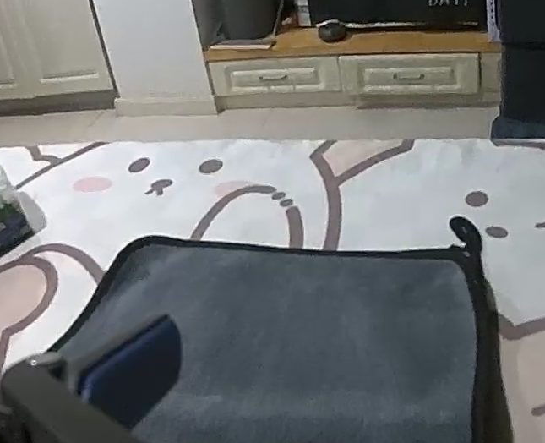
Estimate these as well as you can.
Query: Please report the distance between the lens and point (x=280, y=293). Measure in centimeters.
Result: 45.4 centimeters
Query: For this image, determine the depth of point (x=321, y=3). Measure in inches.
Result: 83.7 inches
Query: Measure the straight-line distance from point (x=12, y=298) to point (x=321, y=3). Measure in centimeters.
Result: 185.0 centimeters
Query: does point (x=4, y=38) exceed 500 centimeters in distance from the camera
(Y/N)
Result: N
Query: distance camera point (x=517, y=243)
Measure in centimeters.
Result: 45.4 centimeters
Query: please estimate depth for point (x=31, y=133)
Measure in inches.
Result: 102.5 inches
